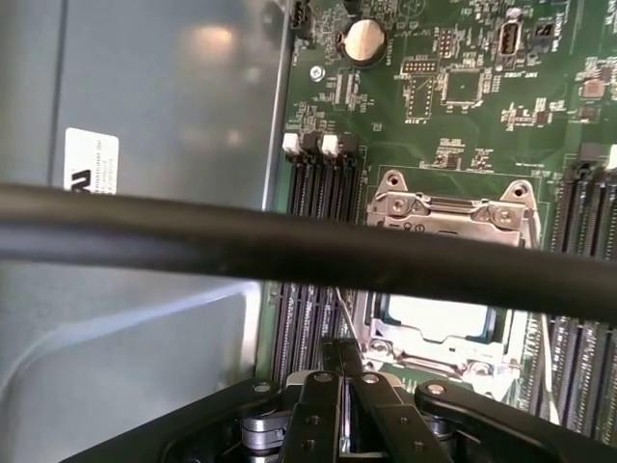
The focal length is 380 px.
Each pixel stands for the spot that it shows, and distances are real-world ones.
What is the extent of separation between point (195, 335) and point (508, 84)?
17.8 centimetres

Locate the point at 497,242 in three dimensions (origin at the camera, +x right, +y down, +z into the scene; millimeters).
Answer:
(81, 3, 164)

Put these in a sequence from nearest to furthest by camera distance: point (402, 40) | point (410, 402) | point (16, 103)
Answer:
1. point (16, 103)
2. point (410, 402)
3. point (402, 40)

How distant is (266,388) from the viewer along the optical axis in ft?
0.359

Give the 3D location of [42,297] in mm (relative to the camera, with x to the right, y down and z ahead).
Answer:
(-69, 16, 97)

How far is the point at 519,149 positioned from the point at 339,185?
0.270ft

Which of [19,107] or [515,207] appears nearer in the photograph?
[19,107]

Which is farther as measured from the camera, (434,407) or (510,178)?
(510,178)

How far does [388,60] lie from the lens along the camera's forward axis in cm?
18.6

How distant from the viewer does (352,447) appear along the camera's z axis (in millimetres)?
111

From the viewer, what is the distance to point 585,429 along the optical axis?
159 mm

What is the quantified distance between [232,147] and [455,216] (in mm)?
105

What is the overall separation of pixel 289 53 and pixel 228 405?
0.576 feet

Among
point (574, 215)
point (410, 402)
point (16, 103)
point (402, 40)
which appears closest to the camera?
point (16, 103)

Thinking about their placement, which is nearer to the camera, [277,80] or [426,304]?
[426,304]

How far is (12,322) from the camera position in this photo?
0.297 ft

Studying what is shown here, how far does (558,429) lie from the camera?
0.281 ft

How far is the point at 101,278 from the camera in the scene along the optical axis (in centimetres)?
11.3

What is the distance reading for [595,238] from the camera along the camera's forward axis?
155 mm

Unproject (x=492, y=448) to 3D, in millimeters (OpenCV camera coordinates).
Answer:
(44, 52, 92)

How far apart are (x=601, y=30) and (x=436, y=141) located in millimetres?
76

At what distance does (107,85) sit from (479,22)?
159 mm

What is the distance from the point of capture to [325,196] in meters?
0.194
